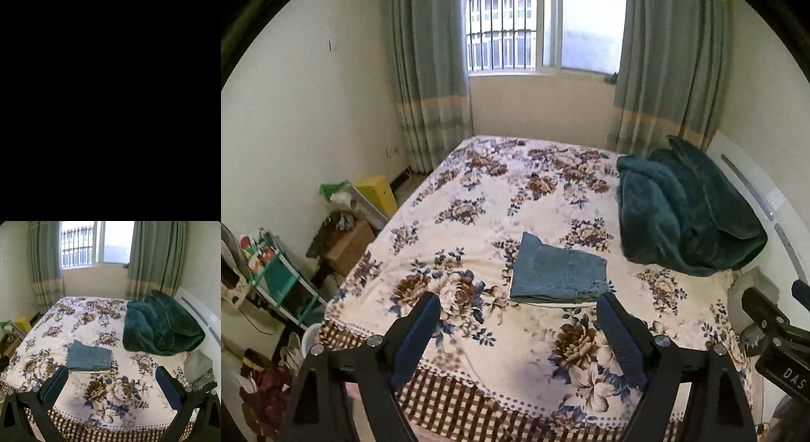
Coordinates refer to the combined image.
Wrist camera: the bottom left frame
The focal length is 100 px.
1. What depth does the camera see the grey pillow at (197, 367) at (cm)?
59.5 cm.
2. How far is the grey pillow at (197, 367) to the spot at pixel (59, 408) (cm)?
105.8 cm.
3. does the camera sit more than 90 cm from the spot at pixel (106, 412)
No.
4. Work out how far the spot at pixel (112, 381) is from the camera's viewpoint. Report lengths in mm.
652 mm.
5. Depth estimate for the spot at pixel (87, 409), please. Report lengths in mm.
485 mm.
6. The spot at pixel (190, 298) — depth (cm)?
104.2 cm.
